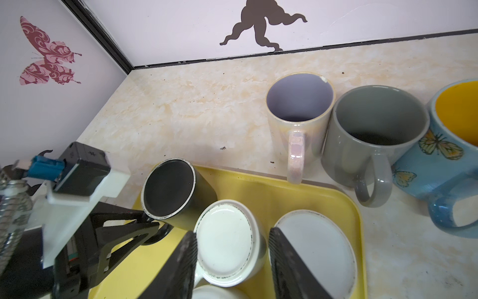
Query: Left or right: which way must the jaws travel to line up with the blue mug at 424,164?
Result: Right
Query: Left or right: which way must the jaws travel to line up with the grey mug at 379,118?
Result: Right
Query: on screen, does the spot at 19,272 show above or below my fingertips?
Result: Below
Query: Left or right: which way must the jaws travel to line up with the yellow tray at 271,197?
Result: Right
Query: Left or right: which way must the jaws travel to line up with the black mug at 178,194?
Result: Left
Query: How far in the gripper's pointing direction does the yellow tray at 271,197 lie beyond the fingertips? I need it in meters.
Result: Roughly 0.143 m
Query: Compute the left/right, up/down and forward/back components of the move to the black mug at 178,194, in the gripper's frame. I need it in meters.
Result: Left: 0.068 m, then down: 0.068 m, then forward: 0.106 m
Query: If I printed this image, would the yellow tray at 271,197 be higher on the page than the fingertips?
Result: Yes
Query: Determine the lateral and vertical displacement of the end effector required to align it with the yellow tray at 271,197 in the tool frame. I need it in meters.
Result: Right: 0.067 m, then down: 0.111 m
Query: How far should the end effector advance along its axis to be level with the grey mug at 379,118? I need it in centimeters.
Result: Roughly 14.3 cm
